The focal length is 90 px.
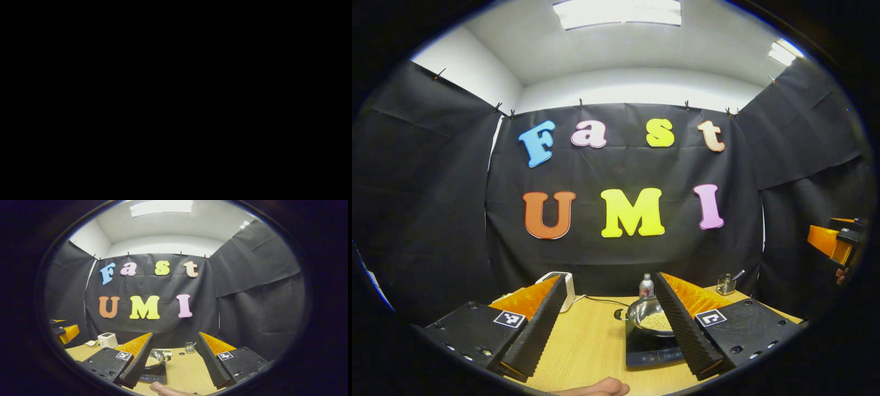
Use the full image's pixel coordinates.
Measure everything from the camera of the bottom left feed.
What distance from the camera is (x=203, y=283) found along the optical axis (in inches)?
44.40

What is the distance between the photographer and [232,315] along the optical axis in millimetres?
758

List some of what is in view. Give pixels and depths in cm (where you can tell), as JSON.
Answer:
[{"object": "white toaster", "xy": [107, 339], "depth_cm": 54.3}, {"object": "pot", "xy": [155, 358]}, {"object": "small plate", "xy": [91, 343]}, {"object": "small wire holder", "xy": [189, 348]}]

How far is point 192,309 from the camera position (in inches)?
40.84

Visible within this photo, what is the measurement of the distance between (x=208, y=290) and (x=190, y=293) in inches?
9.72

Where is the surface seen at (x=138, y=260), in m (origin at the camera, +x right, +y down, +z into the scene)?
(-0.551, -0.686, 1.118)

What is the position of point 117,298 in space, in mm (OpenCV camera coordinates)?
(-713, -16, 927)

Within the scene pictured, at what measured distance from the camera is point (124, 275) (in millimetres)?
1013

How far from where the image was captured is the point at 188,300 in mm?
1047

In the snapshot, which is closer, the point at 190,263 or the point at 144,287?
the point at 144,287

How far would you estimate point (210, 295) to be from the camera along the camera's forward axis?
1.070m

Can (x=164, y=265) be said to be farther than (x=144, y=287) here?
Yes

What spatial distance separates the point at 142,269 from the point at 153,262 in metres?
0.216

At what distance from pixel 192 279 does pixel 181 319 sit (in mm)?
626

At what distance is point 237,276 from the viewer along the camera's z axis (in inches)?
27.55

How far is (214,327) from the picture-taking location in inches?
38.10

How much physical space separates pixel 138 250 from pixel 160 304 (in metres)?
1.167

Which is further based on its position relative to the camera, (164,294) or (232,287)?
(164,294)
